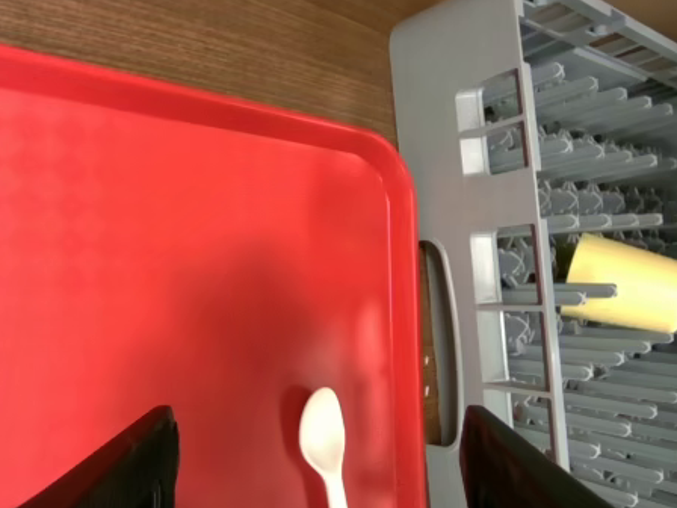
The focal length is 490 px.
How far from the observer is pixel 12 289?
21.1 centimetres

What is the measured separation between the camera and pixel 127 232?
0.244 metres

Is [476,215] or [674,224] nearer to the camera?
[476,215]

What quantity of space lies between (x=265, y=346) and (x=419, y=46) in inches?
9.32

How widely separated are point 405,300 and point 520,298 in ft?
0.251

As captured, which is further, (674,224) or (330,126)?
(674,224)

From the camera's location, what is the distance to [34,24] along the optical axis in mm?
224

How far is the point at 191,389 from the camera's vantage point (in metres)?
0.257

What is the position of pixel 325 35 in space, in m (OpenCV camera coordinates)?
(-0.009, -0.149, 0.334)

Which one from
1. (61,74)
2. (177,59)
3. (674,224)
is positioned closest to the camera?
(61,74)

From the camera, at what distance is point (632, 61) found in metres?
0.479

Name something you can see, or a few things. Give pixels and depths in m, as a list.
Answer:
- white spoon [324,436]: 0.294 m

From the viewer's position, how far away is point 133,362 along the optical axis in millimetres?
240

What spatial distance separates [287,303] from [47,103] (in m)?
0.163

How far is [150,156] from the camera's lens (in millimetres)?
253

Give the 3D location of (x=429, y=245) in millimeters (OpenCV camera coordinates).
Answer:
(65, -6, 354)

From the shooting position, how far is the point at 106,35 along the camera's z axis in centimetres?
24.4

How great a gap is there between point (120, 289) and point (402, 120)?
233 millimetres
